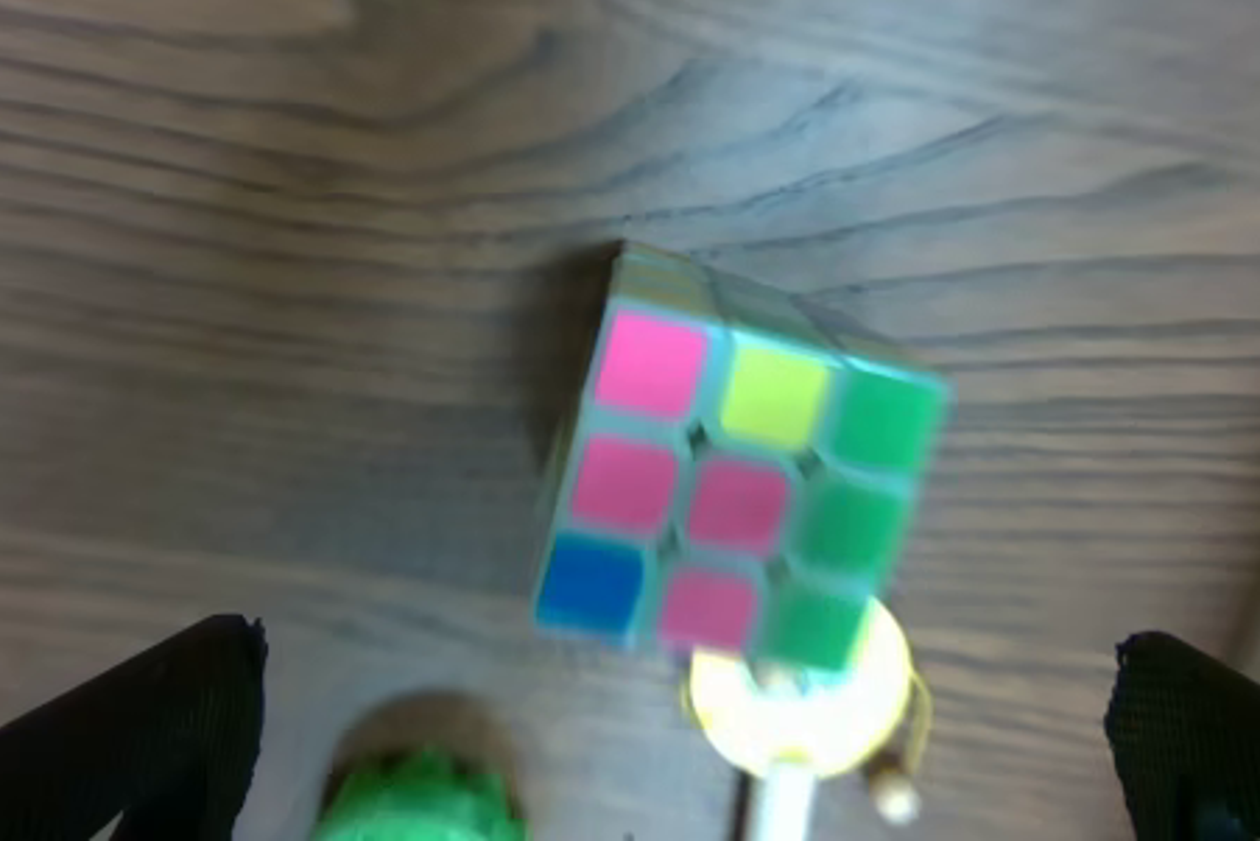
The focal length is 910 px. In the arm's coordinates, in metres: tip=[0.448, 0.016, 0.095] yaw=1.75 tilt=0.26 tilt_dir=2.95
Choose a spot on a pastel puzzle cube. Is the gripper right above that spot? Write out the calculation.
Pastel puzzle cube: at (750, 437)
Where the gripper would land: (658, 491)
Error right in the picture ≈ 0.015 m
Error up in the picture ≈ 0.009 m
Picture right, in the arm's axes = (cos(yaw), sin(yaw)) = (cos(1.75), sin(1.75)) = (-0.178, 0.984)
Picture up, in the arm's axes = (-sin(yaw), cos(yaw)) = (-0.984, -0.178)
Move = error right × picture right + error up × picture up = 0.015 × (-0.178, 0.984) + 0.009 × (-0.984, -0.178) = (-0.012, 0.013) m
Goal = tip + move = (0.448, 0.016) + (-0.012, 0.013) = (0.436, 0.029) m
Length of the move = √((-0.012)² + 0.013²) = 0.018 m
Lined up (within 0.02 m)? 0.018 < 0.02, so yes
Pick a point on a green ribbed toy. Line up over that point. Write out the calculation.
Green ribbed toy: at (414, 800)
Where the gripper would land: (658, 491)
Error right in the picture ≈ -0.050 m
Error up in the picture ≈ -0.086 m
Picture right, in the arm's axes = (cos(yaw), sin(yaw)) = (cos(1.75), sin(1.75)) = (-0.178, 0.984)
Picture up, in the arm's axes = (-sin(yaw), cos(yaw)) = (-0.984, -0.178)
Move = error right × picture right + error up × picture up = -0.050 × (-0.178, 0.984) + (-0.086) × (-0.984, -0.178) = (0.094, -0.034) m
Goal = tip + move = (0.448, 0.016) + (0.094, -0.034) = (0.542, -0.018) m
Length of the move = √(0.094² + (-0.034)²) = 0.100 m
Lined up before the move (within 0.02 m)? 0.100 ≥ 0.02, so no
